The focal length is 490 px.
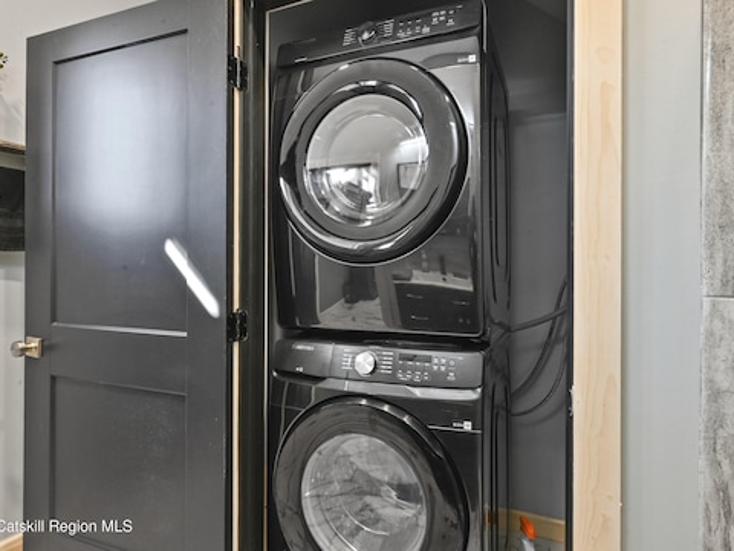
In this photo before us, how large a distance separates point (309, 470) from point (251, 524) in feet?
1.03

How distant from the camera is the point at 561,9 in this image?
64.8 inches

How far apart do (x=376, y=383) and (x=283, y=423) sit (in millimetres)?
327

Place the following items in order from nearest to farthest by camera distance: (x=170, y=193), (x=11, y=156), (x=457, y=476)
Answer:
1. (x=457, y=476)
2. (x=170, y=193)
3. (x=11, y=156)

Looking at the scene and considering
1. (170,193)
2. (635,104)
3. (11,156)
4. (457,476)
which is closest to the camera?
(635,104)

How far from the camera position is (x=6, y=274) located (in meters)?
2.08

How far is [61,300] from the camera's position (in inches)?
70.0

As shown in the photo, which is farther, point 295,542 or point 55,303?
point 55,303

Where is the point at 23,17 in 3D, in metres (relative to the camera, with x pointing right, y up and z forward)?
(-1.45, 1.09, 2.12)

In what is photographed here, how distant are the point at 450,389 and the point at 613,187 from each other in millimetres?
614

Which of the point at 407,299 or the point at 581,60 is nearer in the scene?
the point at 581,60

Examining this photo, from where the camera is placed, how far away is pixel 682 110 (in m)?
0.93

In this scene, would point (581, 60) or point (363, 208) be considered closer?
point (581, 60)

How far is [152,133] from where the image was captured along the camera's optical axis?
160cm

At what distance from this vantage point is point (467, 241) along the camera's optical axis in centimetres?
127

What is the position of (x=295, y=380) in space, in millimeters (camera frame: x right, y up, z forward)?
(-207, -307, 1439)

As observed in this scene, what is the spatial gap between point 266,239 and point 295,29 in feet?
2.40

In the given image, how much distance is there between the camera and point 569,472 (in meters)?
1.00

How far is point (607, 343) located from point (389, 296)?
58cm

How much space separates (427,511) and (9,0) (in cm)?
252

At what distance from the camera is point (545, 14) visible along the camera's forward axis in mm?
1712

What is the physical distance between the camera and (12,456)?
2100mm

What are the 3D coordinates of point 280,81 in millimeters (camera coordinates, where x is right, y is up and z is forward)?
(-268, 603, 1534)
